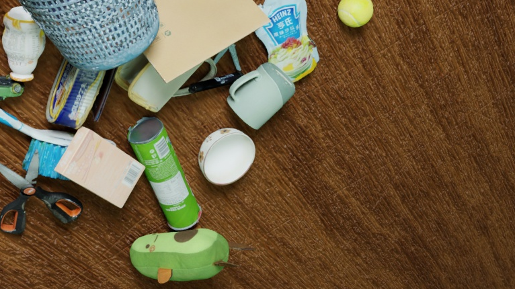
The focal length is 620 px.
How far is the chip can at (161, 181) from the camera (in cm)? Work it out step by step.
Edges: (139, 119), (190, 228)
Physical span parallel to the image plane ≈ 22.2 cm
Span in the image = sqrt((190 - 139)^2 + (228 - 119)^2) = 120 px
Distance from the camera = focal length * physical span / span in the image = 620 * 22.2 / 120 = 114.7 cm
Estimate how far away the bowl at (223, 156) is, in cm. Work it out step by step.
Edges: (197, 157), (255, 156)
Physical span parallel to the image plane ≈ 11.0 cm
Span in the image = sqrt((255 - 197)^2 + (157 - 156)^2) = 58 px
Distance from the camera = focal length * physical span / span in the image = 620 * 11.0 / 58 = 117.6 cm
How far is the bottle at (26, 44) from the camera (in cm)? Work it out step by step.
Edges: (15, 6), (32, 79)
Physical span parallel to the image plane ≈ 11.2 cm
Span in the image = sqrt((32 - 15)^2 + (79 - 6)^2) = 75 px
Distance from the camera = focal length * physical span / span in the image = 620 * 11.2 / 75 = 92.6 cm
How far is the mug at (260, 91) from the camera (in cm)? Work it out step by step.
Edges: (236, 115), (282, 70)
Physical span parallel to the image plane ≈ 11.8 cm
Span in the image = sqrt((282 - 236)^2 + (115 - 70)^2) = 64 px
Distance from the camera = focal length * physical span / span in the image = 620 * 11.8 / 64 = 114.3 cm
